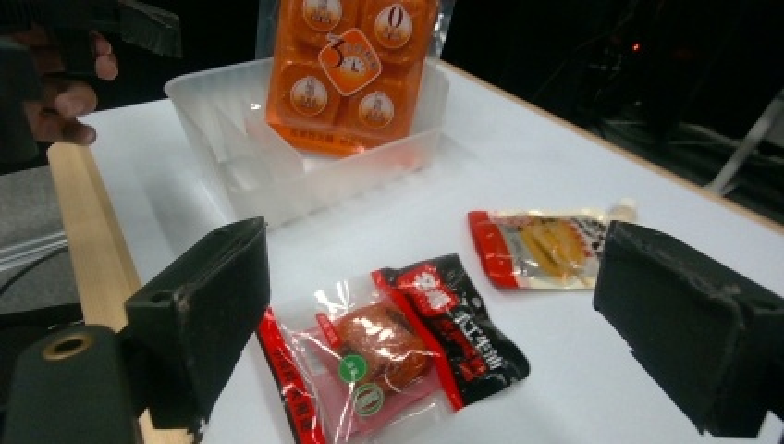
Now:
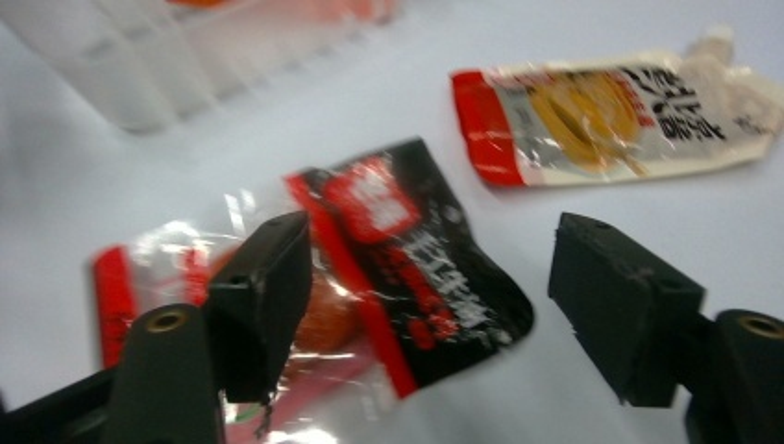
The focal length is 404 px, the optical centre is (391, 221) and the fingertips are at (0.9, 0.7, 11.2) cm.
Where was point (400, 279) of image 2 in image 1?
[452, 338]
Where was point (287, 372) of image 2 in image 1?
[386, 389]
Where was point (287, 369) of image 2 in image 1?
[386, 387]
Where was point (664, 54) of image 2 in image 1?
[598, 212]
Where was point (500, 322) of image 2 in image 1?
[510, 367]
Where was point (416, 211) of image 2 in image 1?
[456, 299]
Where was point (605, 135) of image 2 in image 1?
[565, 261]
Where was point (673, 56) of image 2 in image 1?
[604, 213]
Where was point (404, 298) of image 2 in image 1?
[455, 350]
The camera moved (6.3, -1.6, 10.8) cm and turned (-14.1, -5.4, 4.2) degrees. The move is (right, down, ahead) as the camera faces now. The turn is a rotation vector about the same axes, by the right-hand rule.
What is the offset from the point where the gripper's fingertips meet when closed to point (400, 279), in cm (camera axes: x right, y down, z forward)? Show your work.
Match in image 1: (452, 338)
Lens distortion: small
Without the rotation = (452, 338) rotated by (14.1, 5.4, -4.2) degrees = (493, 231)
Shift in x = 493 - 400 = 93 px
Pixels from centre = 493 - 391 = 102 px
Depth = (focal length × move right - pixels from centre × move ahead) / shift = (404 × 6.3 - 102 × 10.8) / 93 = (2545.2 - 1101.6) / 93 = 1443.6 / 93 = 15.5 cm
Right of the camera = (x - centre x) × depth / focal length = (400 - 391) × 15.5 / 404 = 0.3 cm
Down from the camera = (y - centre y) × depth / focal length = (279 - 221) × 15.5 / 404 = 2.2 cm
Offset = (right, down, depth) - fingertips = (0.3, 2.2, 15.5) - (0.9, 0.7, 11.2) = (-0.6, 1.5, 4.3) cm
Would closing now pinch that exact spot? no
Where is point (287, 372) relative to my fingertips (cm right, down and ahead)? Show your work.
Match in image 1: (386, 389)
Lens distortion: small
Without the rotation = (386, 389) rotated by (14.1, 5.4, -4.2) degrees = (431, 280)
Shift in x = 431 - 287 = 144 px
Pixels from centre = 431 - 391 = 40 px
Depth = (focal length × move right - pixels from centre × move ahead) / shift = (404 × 6.3 - 40 × 10.8) / 144 = (2545.2 - 432) / 144 = 2113.2 / 144 = 14.7 cm
Right of the camera = (x - centre x) × depth / focal length = (287 - 391) × 14.7 / 404 = -3.8 cm
Down from the camera = (y - centre y) × depth / focal length = (372 - 221) × 14.7 / 404 = 5.5 cm
Offset = (right, down, depth) - fingertips = (-3.8, 5.5, 14.7) - (0.9, 0.7, 11.2) = (-4.7, 4.8, 3.5) cm
Would closing now pinch that exact spot? no
